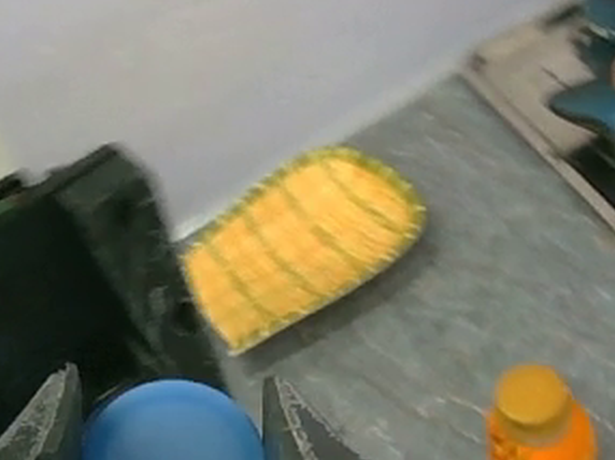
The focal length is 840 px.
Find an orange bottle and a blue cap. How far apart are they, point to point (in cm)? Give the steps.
Orange bottle: pixel (545, 456), depth ≈ 47.3 cm
Blue cap: pixel (173, 450), depth ≈ 14.1 cm
Offset in the image plane ≈ 21.6 cm
Depth offset = 47.3 - 14.1 = 33.2 cm
Distance = √(offset in the image plane² + depth offset²) = √(21.6² + 33.2²) = 39.6 cm
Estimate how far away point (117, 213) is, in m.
0.206
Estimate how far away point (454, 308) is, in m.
0.660
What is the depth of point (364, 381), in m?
0.650
